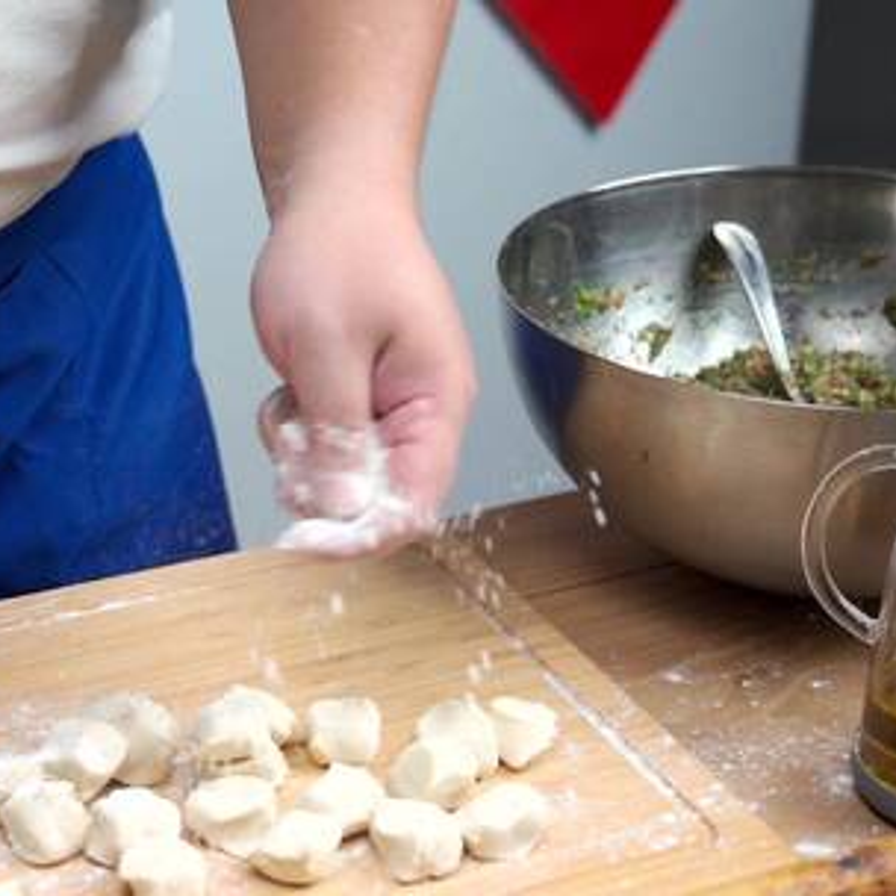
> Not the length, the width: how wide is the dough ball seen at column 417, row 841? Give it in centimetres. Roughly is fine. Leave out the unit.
3
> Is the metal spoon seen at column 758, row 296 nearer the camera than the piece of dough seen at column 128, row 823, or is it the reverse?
piece of dough
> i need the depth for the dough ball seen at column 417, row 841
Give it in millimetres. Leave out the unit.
956
